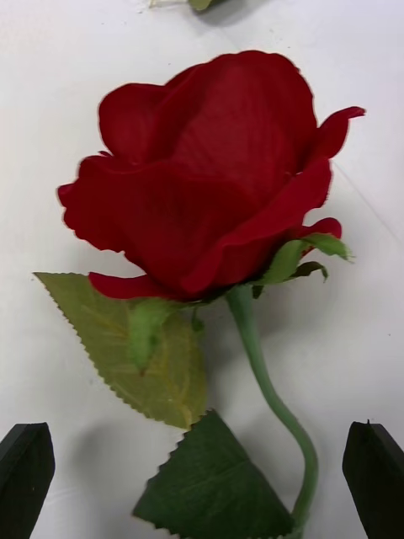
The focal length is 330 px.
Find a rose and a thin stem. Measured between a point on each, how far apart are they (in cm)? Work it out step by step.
Rose: pixel (202, 180), depth ≈ 7.4 cm
Thin stem: pixel (240, 301), depth ≈ 10.6 cm
Offset in the image plane ≈ 3.3 cm
Depth offset = 10.6 − 7.4 = 3.2 cm
Straight-line distance = √(offset in the image plane² + depth offset²) = √(3.3² + 3.2²) = 4.6 cm
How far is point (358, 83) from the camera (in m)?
0.17
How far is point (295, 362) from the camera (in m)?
0.13
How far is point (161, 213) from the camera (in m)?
0.08
